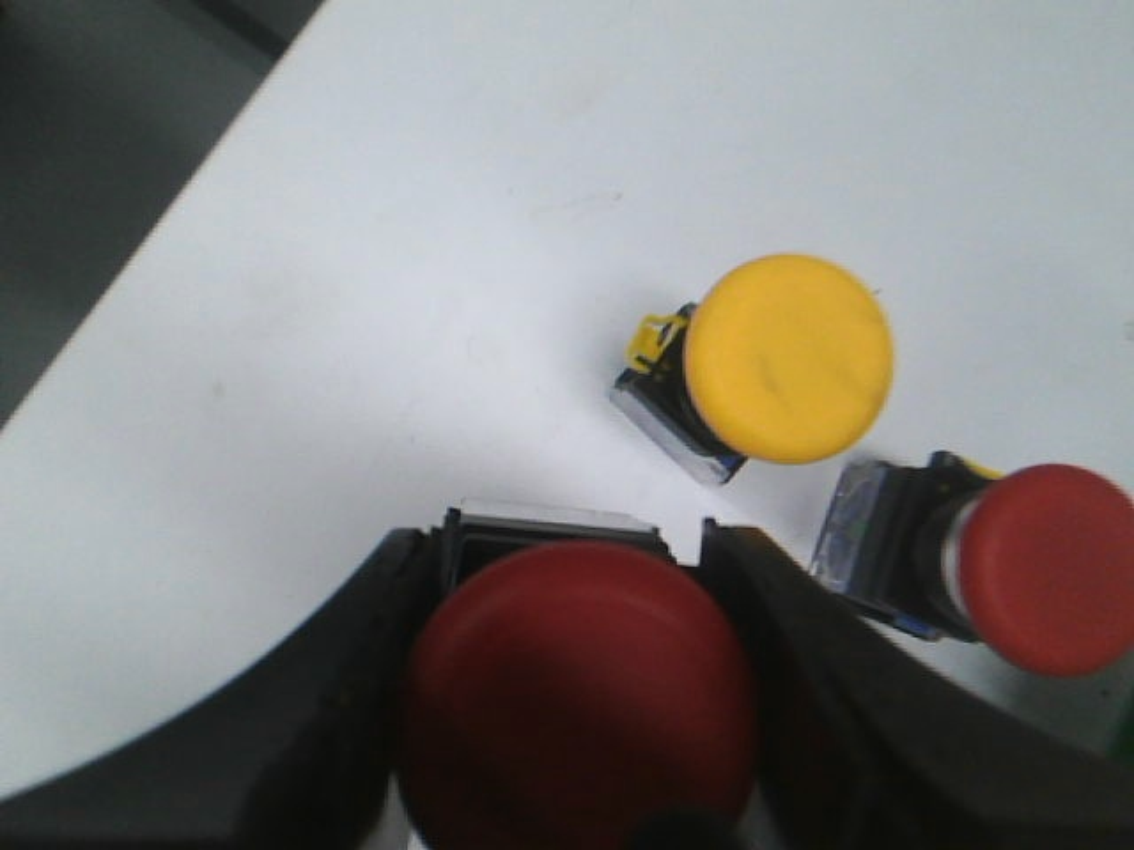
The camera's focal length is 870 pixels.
On a slide of this picture viewed from its reverse side, which way from the red button at (1049, 532) is the yellow button at (789, 349), right or left?
right
Measuring each object's horizontal distance from the right edge of the image, which is closer, the yellow button at (789, 349) or the red button at (1049, 532)?
the red button
